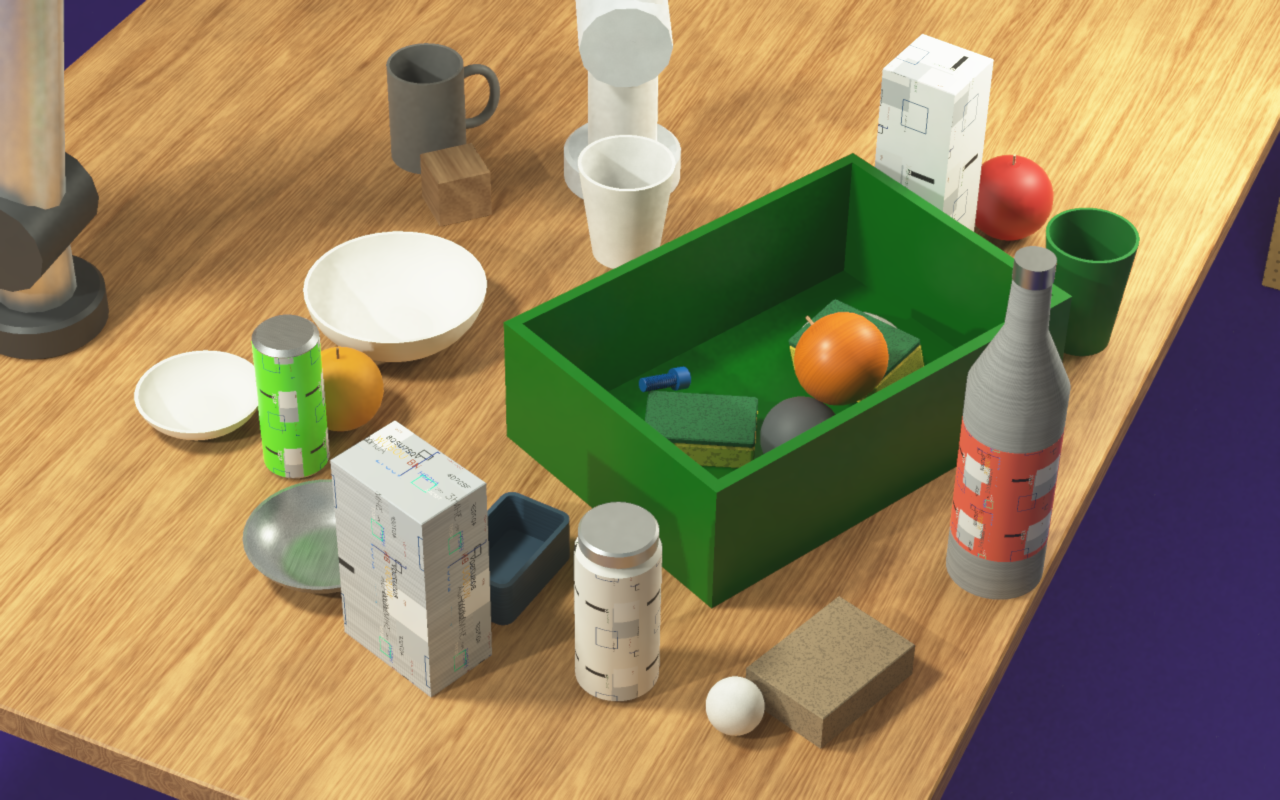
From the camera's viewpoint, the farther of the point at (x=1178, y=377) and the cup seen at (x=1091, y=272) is the point at (x=1178, y=377).
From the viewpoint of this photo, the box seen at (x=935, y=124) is 2.26 meters away.
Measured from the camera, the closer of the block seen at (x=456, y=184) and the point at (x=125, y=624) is the point at (x=125, y=624).
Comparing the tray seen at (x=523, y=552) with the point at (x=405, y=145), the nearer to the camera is the tray seen at (x=523, y=552).
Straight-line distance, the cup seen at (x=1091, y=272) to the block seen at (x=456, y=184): 0.58 meters.
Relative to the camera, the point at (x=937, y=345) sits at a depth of 2.30 meters.
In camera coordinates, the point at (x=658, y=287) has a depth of 2.22 meters.
